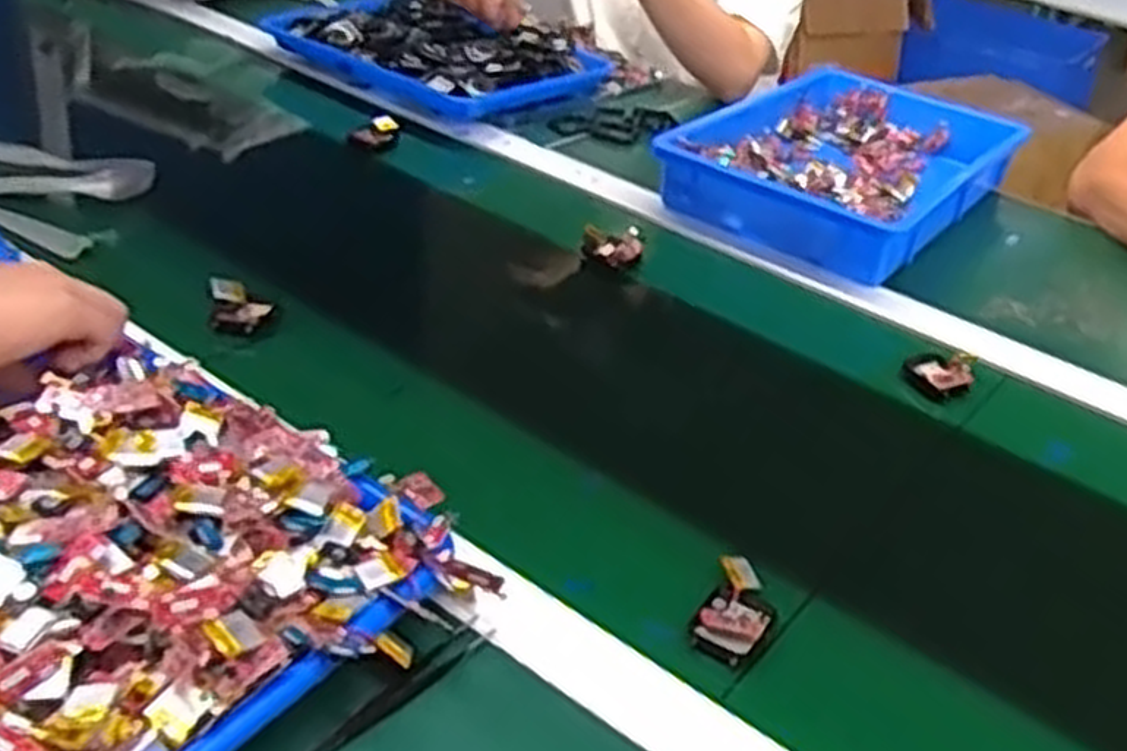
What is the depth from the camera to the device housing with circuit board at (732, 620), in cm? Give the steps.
Opposite edges: (749, 563), (703, 654)
Actual size parallel to the image plane: about 5.4 cm
Apparent size = sqrt((749 - 703)^2 + (654 - 563)^2) = 102 px
Focal length: about 1110 px
Distance from the camera = focal length * actual size / apparent size = 1110 * 5.4 / 102 = 58.8 cm
